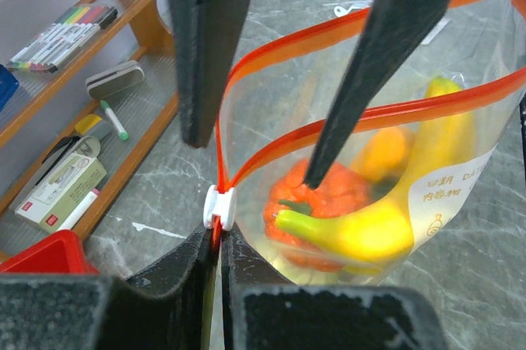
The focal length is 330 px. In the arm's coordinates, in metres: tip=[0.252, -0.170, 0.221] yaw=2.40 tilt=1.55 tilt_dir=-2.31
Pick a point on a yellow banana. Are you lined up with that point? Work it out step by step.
Yellow banana: pixel (367, 236)
Spot straight below the gripper: (285, 337)
Error right in the image: about 0.068 m
Error up in the image: about 0.008 m
Image right, in the arm's axes = (cos(yaw), sin(yaw)) = (cos(2.40), sin(2.40)) = (-0.737, 0.675)
Image up, in the arm's axes = (-sin(yaw), cos(yaw)) = (-0.675, -0.737)
Move = error right * image right + error up * image up = 0.068 * (-0.737, 0.675) + 0.008 * (-0.675, -0.737) = (-0.056, 0.040) m
Target = tip + move = (0.252, -0.170) + (-0.056, 0.040) = (0.196, -0.130) m
Distance to move = sqrt((-0.056)^2 + 0.040^2) = 0.069 m
Lined up (within 0.02 m)? 0.069 >= 0.02, so no
